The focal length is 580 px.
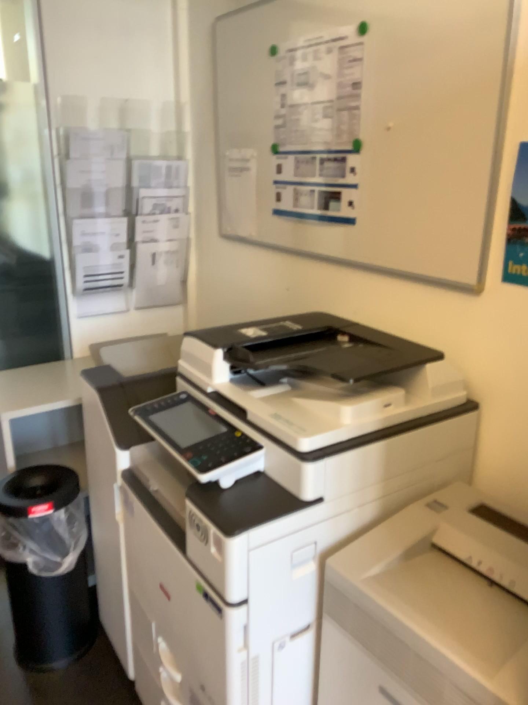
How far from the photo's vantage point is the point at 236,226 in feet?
7.22

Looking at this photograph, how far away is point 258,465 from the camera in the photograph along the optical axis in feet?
3.94

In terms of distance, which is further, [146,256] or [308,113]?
[146,256]

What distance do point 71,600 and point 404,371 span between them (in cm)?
135

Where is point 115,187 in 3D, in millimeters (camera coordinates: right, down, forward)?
(-559, -597, 2207)

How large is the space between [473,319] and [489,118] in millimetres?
439

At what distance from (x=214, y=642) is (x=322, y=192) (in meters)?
1.22

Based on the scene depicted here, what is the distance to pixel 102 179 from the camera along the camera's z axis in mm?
2158

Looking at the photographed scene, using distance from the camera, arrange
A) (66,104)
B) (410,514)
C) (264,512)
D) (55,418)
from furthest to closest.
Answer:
(55,418) → (66,104) → (410,514) → (264,512)

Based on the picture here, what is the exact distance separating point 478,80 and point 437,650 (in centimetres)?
110

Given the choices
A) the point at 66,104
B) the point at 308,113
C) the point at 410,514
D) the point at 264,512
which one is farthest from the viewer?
the point at 66,104

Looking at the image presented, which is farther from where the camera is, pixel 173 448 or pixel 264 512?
pixel 173 448

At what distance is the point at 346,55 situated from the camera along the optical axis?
1.55 metres

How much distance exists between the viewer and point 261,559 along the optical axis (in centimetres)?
109

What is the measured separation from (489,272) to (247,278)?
107 cm

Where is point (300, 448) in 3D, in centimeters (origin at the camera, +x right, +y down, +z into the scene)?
(7, 20, 112)

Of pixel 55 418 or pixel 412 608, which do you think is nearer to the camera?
pixel 412 608

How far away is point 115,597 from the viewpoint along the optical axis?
1.86m

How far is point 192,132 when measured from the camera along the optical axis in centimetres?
233

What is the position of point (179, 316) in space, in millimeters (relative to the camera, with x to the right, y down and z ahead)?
(-372, -124, 2574)

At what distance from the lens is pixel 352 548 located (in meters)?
1.14

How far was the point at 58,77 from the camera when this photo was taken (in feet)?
6.88

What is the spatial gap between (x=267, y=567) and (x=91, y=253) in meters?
1.53
